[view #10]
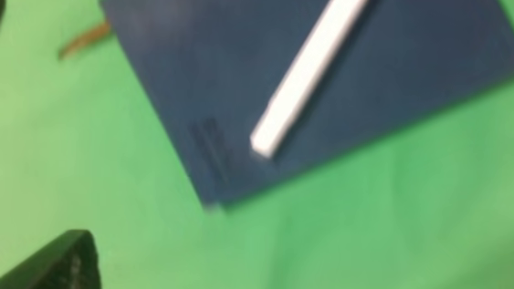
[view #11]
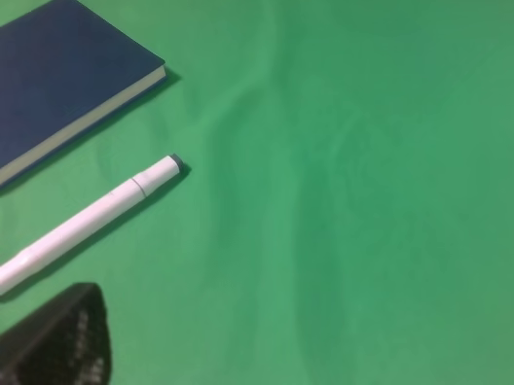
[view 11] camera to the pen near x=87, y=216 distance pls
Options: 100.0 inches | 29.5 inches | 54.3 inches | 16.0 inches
16.0 inches
